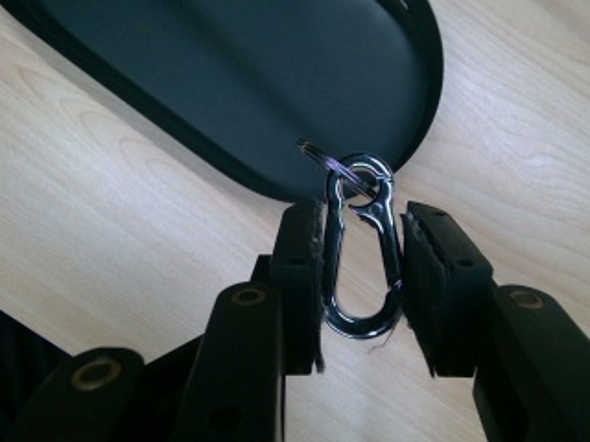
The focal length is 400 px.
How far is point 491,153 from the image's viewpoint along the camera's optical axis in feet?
0.829

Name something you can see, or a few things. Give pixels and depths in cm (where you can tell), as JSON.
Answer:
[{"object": "shiny metal carabiner", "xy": [360, 255], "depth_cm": 26.4}, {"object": "small key ring", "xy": [336, 168]}, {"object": "tray", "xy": [244, 74], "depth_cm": 25.8}]

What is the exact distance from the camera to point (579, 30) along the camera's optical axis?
0.793 ft

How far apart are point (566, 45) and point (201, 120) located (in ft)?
0.789

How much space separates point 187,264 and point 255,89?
12.2 cm

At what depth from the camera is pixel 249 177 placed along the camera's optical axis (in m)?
0.261

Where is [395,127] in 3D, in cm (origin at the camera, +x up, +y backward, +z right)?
(6.0, -25.3, 6.5)

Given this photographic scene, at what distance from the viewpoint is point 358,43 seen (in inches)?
9.83

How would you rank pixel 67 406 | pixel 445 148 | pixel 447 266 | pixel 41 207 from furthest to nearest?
pixel 41 207
pixel 445 148
pixel 447 266
pixel 67 406

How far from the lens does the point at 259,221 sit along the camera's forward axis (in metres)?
0.266

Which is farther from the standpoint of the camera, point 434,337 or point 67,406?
point 434,337

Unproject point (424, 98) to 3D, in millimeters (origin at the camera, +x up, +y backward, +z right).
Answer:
(78, -249, 83)

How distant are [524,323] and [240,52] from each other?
24.1cm

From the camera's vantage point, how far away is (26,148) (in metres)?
0.271

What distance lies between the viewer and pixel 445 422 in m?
0.273

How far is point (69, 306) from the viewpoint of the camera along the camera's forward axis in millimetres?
280

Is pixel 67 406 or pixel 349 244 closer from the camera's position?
pixel 67 406
